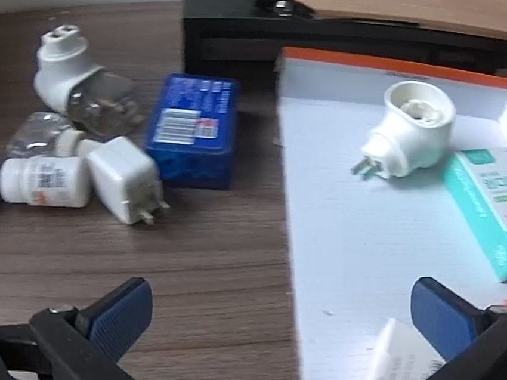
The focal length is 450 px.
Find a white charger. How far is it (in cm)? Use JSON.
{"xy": [127, 178], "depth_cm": 24.8}
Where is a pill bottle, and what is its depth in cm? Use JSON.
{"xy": [46, 181], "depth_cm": 25.3}
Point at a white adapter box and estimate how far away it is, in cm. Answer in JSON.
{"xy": [395, 365], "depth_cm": 20.1}
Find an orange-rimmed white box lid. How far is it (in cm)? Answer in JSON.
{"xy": [364, 252], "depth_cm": 28.2}
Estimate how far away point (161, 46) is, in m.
0.426
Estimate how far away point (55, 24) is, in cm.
44.6
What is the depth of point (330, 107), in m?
0.381
